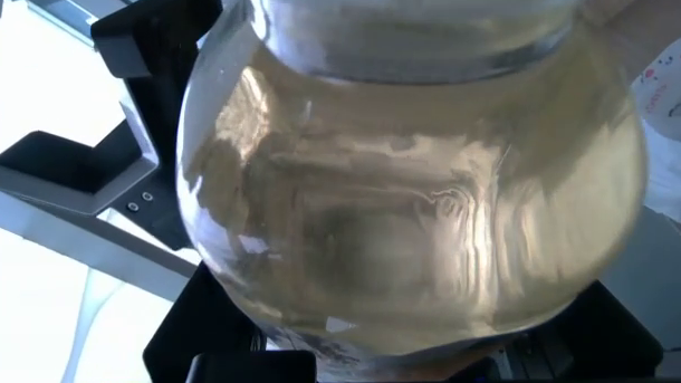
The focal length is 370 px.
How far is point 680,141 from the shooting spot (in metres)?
0.459

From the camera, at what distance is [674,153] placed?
1.429 ft

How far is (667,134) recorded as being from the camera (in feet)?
1.572

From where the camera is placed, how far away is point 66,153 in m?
0.259

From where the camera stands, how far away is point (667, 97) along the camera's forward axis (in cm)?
50.4

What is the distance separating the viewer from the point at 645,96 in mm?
501

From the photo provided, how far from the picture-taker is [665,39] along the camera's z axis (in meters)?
0.607

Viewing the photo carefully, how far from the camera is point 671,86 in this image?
19.61 inches
